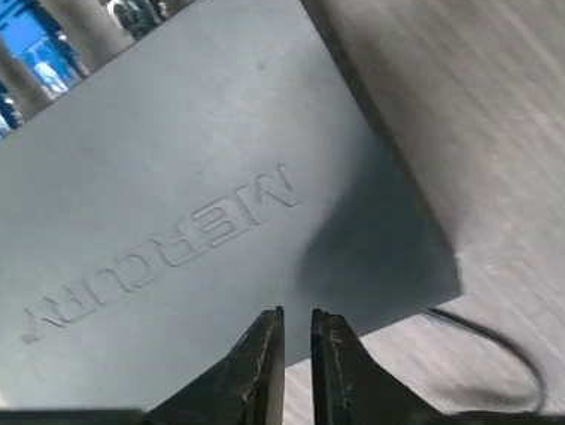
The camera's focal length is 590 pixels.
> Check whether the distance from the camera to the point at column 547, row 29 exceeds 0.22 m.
No.
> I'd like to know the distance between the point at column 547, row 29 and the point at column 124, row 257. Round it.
0.13 m.
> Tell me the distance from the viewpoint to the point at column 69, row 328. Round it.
0.19 m.
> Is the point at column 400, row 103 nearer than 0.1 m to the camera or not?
No.
